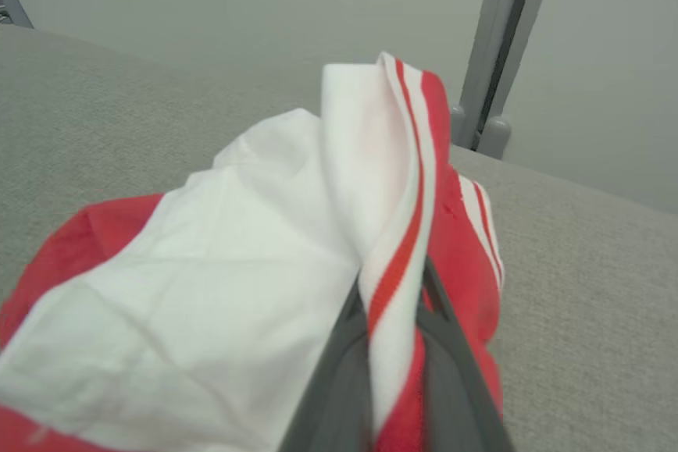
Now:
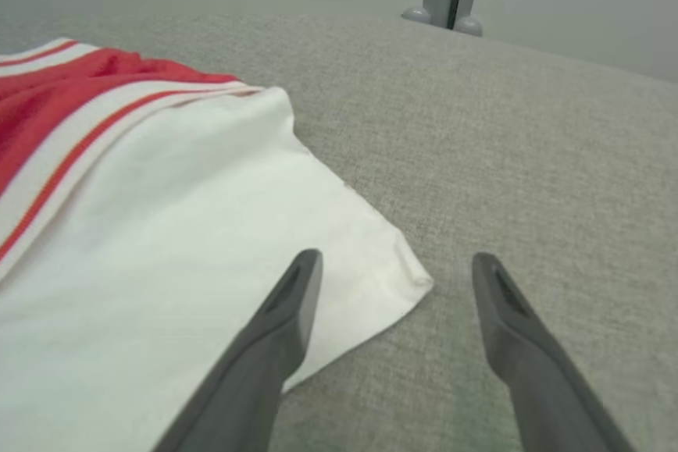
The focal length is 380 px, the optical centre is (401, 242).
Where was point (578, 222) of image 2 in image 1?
[585, 369]
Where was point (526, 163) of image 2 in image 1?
[547, 311]
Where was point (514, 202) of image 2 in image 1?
[535, 349]
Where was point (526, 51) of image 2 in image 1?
[551, 189]
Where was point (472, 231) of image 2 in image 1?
[502, 375]
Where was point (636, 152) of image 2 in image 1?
[637, 302]
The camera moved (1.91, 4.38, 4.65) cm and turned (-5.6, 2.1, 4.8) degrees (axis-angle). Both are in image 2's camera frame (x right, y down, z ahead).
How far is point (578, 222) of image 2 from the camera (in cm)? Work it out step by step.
Match in image 1: (585, 369)
Lens distortion: small
Without the rotation = (585, 369) rotated by (5.6, -2.1, -4.8) degrees = (572, 313)
Parallax in y = 313 - 222 = 91 px
Pixels from centre = 313 - 242 = 71 px
Depth = (focal length * move down - pixels from centre * move ahead) / parallax = (380 * 4.38 - 71 * 4.65) / 91 = (1664.4 - 330.15) / 91 = 1334.25 / 91 = 14.7 cm
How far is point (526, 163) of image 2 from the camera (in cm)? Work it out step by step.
Match in image 1: (547, 311)
Lens distortion: small
Without the rotation = (547, 311) rotated by (5.6, -2.1, -4.8) degrees = (533, 261)
Parallax in y = 261 - 163 = 98 px
Pixels from centre = 261 - 242 = 19 px
Depth = (focal length * move down - pixels from centre * move ahead) / parallax = (380 * 4.38 - 19 * 4.65) / 98 = (1664.4 - 88.35) / 98 = 1576.05 / 98 = 16.1 cm
